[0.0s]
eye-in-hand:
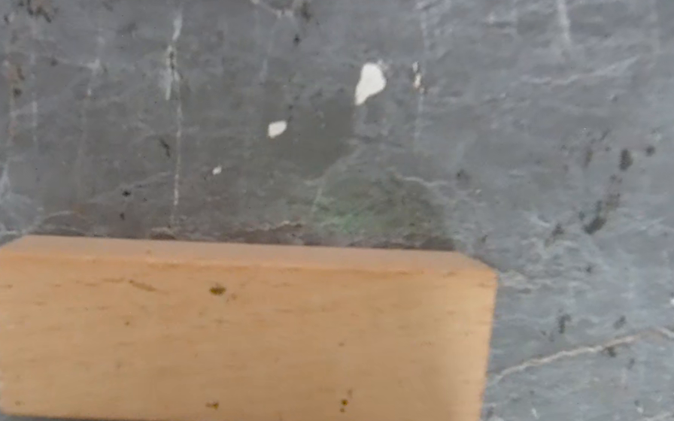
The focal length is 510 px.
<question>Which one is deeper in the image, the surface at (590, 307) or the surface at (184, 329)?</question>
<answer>surface at (590, 307)</answer>
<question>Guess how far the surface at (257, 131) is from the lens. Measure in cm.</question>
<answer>8.5</answer>
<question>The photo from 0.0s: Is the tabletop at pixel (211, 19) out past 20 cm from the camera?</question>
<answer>No</answer>
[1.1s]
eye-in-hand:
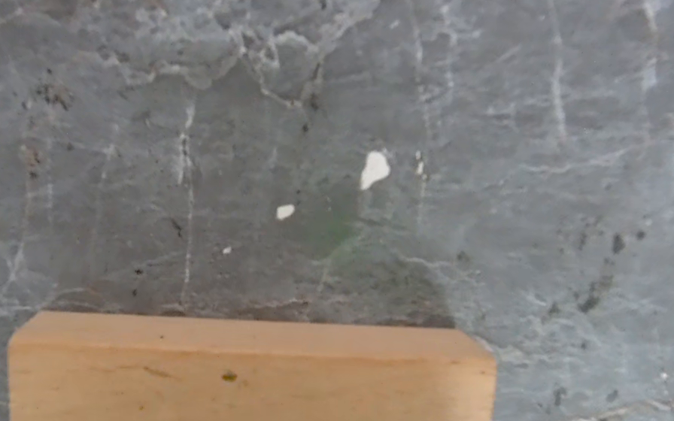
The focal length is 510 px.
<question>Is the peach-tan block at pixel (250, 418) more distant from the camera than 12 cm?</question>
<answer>No</answer>
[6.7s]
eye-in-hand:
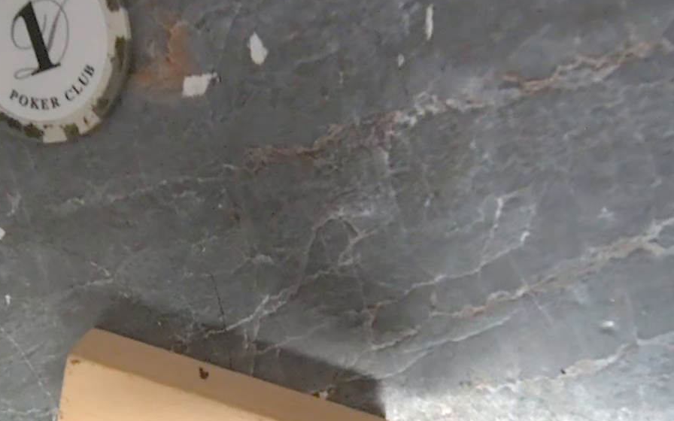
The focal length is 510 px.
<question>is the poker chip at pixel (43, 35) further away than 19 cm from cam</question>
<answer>No</answer>
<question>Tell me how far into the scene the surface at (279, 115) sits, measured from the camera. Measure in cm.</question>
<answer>10.8</answer>
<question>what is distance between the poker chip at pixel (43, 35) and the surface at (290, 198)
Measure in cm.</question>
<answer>6.1</answer>
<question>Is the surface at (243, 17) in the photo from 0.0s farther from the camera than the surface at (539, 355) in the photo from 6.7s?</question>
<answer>No</answer>
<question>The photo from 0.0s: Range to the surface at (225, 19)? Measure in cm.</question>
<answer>8.2</answer>
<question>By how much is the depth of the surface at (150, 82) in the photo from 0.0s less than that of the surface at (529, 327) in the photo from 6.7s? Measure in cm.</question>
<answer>4.1</answer>
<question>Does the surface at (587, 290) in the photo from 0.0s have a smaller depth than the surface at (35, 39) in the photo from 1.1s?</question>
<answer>No</answer>
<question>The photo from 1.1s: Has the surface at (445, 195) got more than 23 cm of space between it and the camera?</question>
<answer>No</answer>
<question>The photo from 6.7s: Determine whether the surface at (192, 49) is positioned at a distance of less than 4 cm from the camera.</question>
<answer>No</answer>
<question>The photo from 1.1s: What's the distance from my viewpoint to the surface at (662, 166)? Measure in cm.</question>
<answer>10.1</answer>
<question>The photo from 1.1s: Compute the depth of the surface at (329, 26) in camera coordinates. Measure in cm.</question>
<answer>8.6</answer>
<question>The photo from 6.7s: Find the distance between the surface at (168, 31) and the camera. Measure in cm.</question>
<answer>10.3</answer>
